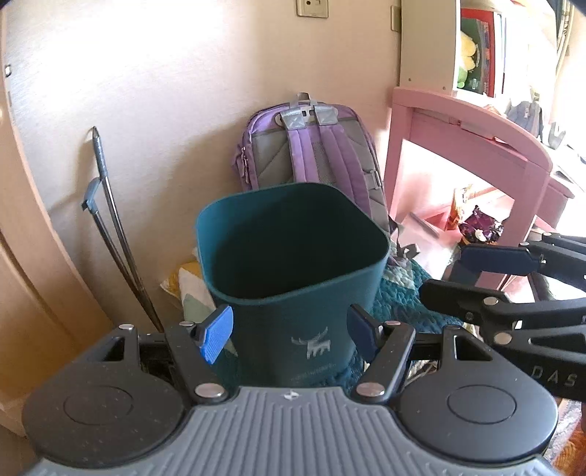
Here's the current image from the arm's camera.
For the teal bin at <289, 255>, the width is 18.3 centimeters.
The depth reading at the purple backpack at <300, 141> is 55.1 centimeters.
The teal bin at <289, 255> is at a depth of 51.1 centimeters.
